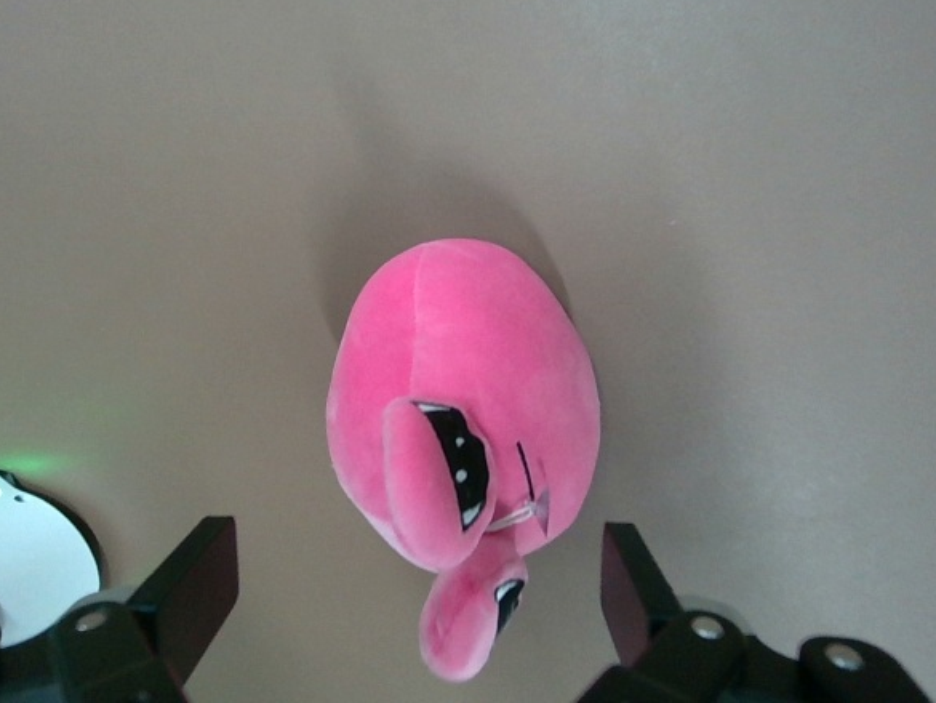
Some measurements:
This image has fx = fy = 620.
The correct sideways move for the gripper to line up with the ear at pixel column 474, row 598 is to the right.
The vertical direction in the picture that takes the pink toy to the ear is down.
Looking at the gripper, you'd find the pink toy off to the right in this shot.
